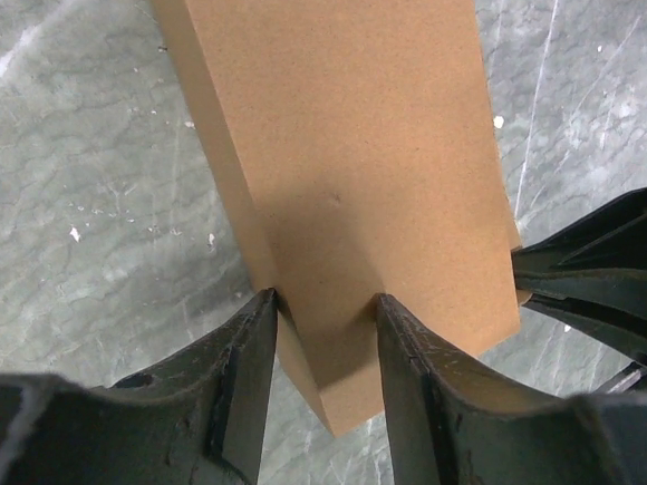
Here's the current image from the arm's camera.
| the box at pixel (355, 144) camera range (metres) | 0.137 |
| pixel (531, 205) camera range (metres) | 0.260 |
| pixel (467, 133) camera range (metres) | 0.153 |
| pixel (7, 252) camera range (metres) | 0.142 |
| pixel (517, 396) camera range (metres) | 0.066 |
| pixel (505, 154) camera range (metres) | 0.242 |
